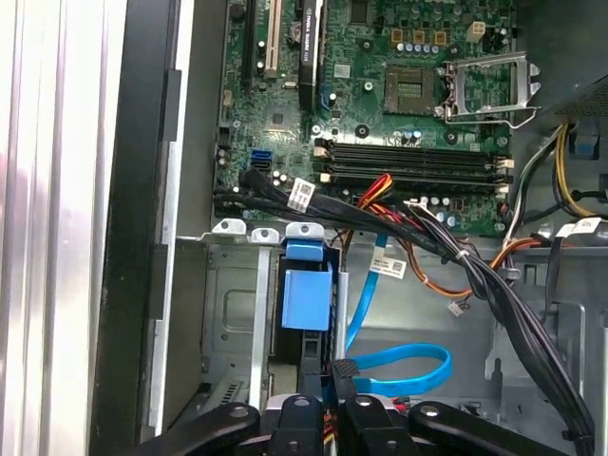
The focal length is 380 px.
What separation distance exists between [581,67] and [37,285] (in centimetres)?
45.3

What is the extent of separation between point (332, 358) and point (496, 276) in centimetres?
13.3

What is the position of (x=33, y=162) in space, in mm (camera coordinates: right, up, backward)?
(-239, 62, -333)

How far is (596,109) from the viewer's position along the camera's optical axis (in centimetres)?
27.2

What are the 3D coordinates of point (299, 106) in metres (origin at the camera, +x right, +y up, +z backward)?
(-0.002, 0.105, -0.316)

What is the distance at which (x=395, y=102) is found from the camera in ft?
1.033

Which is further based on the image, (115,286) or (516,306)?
(516,306)

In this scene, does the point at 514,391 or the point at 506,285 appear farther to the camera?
the point at 514,391

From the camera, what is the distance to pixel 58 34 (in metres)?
0.336

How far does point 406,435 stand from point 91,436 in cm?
12.9

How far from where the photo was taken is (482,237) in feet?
1.041

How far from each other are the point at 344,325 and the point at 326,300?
0.73 inches

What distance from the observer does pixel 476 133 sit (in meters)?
0.315

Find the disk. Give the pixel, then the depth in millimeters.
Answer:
(306, 288), 169 millimeters

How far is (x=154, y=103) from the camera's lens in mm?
157

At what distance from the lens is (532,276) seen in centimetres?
27.3

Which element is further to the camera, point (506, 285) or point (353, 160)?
point (353, 160)

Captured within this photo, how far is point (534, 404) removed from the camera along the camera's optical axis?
27.2 centimetres
